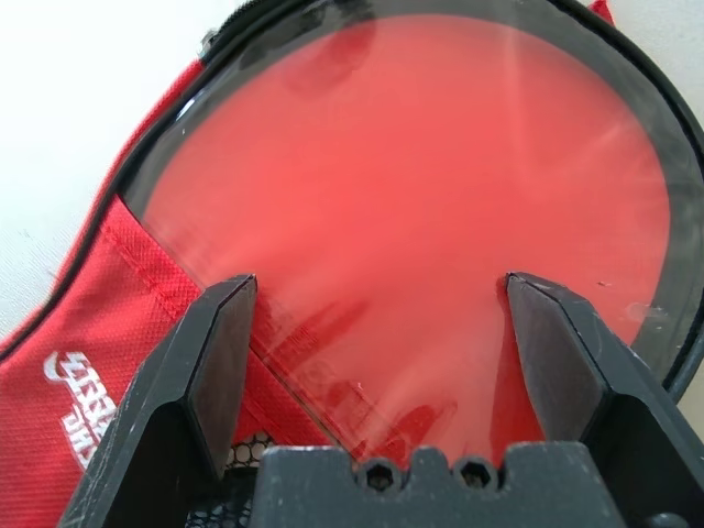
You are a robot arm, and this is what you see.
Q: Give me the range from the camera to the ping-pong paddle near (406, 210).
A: 14.3 cm
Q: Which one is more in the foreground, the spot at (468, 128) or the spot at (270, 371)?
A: the spot at (270, 371)
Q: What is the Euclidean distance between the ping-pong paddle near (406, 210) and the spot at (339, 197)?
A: 2.3 cm
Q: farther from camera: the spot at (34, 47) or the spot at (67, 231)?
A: the spot at (34, 47)
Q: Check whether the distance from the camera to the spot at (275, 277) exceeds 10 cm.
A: yep
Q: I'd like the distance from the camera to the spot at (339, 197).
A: 14.4 cm
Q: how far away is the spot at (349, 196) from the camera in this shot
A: 14.4 cm
